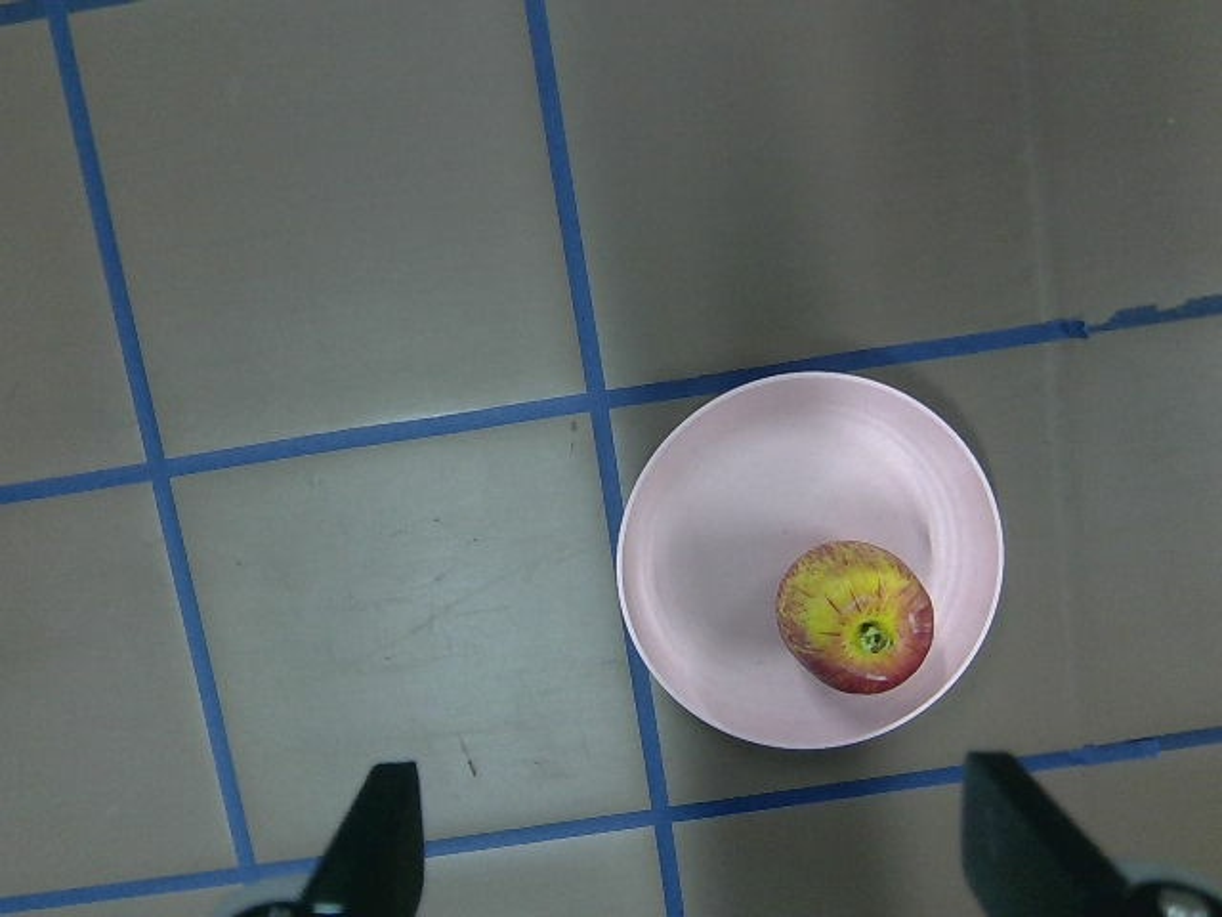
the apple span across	74 mm.
